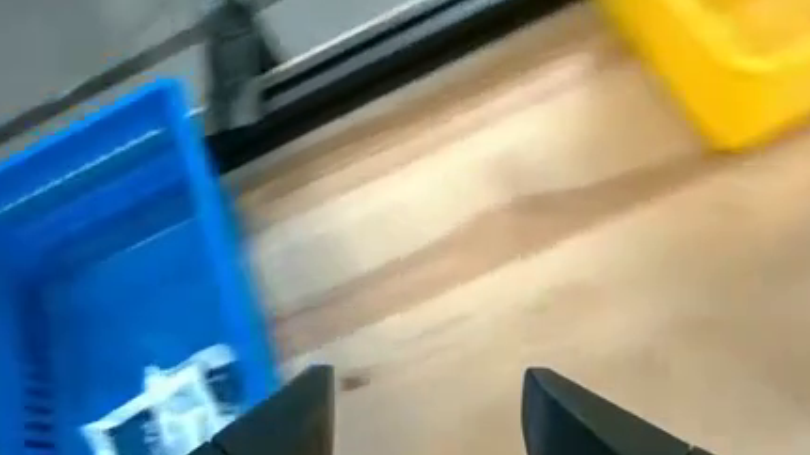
Check whether the blue bin near (51, 313) lies right of the TCP. Answer yes or no.
No.
Work out how much the end effector should move sideways and vertically to point at the yellow bin near (763, 31).
13.0 cm right; 7.2 cm up.
How far is it, along the gripper's heading, from the fingertips to the yellow bin near (763, 31)?
About 14.1 cm.
